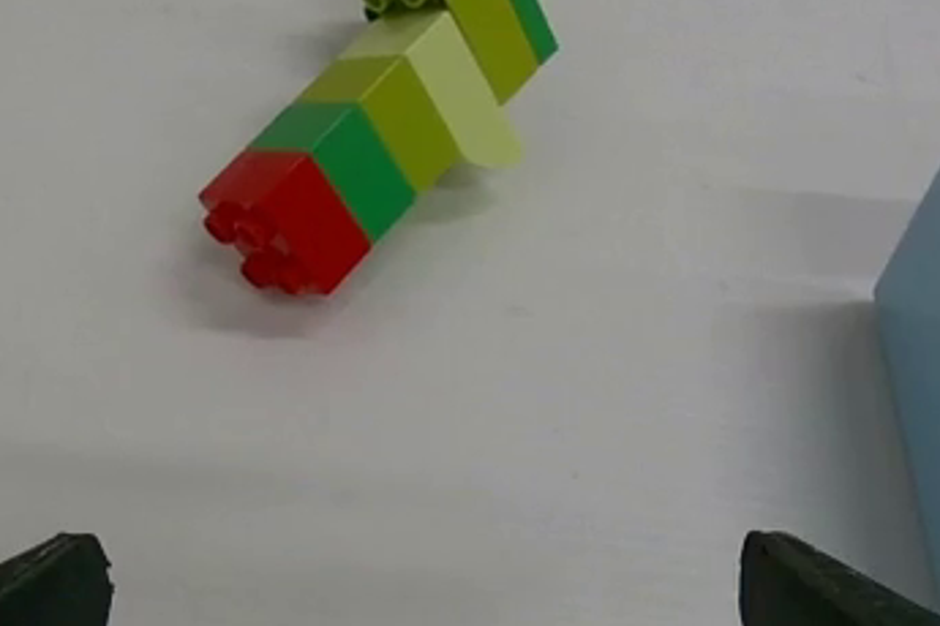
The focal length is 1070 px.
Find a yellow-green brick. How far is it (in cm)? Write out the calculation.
Pixel: (385, 85)
Endpoints: (330, 63), (458, 160)
Size in pixels = √((458 − 330)² + (160 − 63)²) = 161 px
True size ≈ 4.3 cm
Depth = focal length × true size / size in pixels = 1070 × 4.3 / 161 = 28.6 cm
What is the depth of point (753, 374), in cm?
28.6
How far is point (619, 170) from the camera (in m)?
0.329
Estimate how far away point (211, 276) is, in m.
0.293
